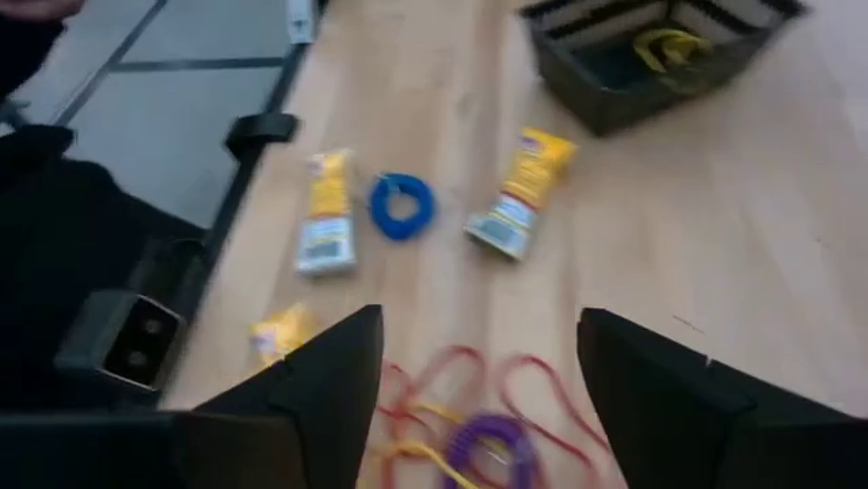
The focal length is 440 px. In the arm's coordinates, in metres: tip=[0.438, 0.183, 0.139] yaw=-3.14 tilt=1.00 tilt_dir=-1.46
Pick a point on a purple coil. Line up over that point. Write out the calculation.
Purple coil: at (492, 427)
Where the gripper would land: (502, 436)
Error right in the image: about -0.004 m
Error up in the image: about 0.004 m
Image right, in the arm's axes = (cos(yaw), sin(yaw)) = (cos(-3.14), sin(-3.14)) = (-1.000, -0.002)
Image up, in the arm's axes = (-sin(yaw), cos(yaw)) = (0.002, -1.000)
Move = error right * image right + error up * image up = -0.004 * (-1.000, -0.002) + 0.004 * (0.002, -1.000) = (0.004, -0.004) m
Goal = tip + move = (0.438, 0.183) + (0.004, -0.004) = (0.442, 0.179) m
Length of the move = sqrt(0.004^2 + (-0.004)^2) = 0.006 m
Lined up already (within 0.02 m)? 0.006 < 0.02, so yes
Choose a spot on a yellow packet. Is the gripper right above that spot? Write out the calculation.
Yellow packet: at (502, 228)
Where the gripper would land: (502, 436)
Error right in the image: about 0.010 m
Error up in the image: about 0.105 m
Image right, in the arm's axes = (cos(yaw), sin(yaw)) = (cos(-3.14), sin(-3.14)) = (-1.000, -0.002)
Image up, in the arm's axes = (-sin(yaw), cos(yaw)) = (0.002, -1.000)
Move = error right * image right + error up * image up = 0.010 * (-1.000, -0.002) + 0.105 * (0.002, -1.000) = (-0.010, -0.105) m
Goal = tip + move = (0.438, 0.183) + (-0.010, -0.105) = (0.428, 0.078) m
Length of the move = sqrt((-0.010)^2 + (-0.105)^2) = 0.105 m
Lined up (within 0.02 m)? 0.105 >= 0.02, so no
